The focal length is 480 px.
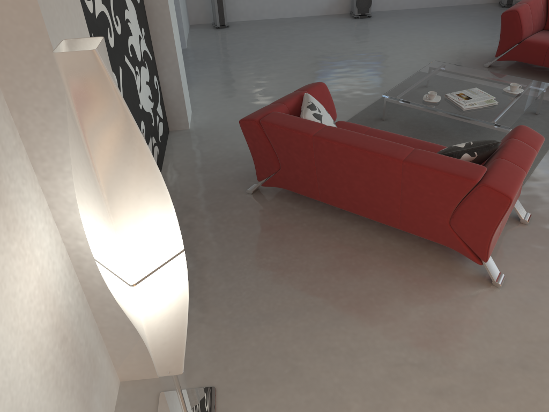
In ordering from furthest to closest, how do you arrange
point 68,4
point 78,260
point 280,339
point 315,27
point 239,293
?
point 315,27 → point 239,293 → point 280,339 → point 78,260 → point 68,4

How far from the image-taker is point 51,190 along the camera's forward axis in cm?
175

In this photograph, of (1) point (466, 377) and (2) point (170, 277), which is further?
(1) point (466, 377)

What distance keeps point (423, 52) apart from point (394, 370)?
4.87 meters

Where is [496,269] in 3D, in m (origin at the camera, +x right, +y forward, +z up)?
(1.36, 2.90, -0.38)

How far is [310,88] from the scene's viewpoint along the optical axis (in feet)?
12.0

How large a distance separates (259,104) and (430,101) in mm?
1785

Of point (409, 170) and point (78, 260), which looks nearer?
point (78, 260)

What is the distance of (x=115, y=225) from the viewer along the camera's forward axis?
4.60 ft

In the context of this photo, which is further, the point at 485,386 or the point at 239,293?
the point at 239,293

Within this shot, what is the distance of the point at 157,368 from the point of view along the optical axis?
1936mm

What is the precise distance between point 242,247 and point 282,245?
0.28 metres

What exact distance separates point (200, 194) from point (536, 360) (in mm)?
2519

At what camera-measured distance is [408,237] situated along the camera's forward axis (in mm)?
3254

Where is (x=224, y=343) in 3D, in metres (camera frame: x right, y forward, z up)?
(-0.27, 2.62, -0.75)

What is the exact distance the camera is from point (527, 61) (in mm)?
5259

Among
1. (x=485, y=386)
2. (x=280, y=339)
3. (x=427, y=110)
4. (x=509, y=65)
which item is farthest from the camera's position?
(x=509, y=65)

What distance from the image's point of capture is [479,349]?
98.9 inches

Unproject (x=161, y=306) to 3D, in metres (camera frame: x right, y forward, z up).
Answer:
(-0.40, 1.69, -0.36)

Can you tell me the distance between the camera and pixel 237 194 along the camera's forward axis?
376 cm

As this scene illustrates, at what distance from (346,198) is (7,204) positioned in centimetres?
213

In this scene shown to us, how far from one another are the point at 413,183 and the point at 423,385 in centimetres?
109

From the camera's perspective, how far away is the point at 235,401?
2.34m
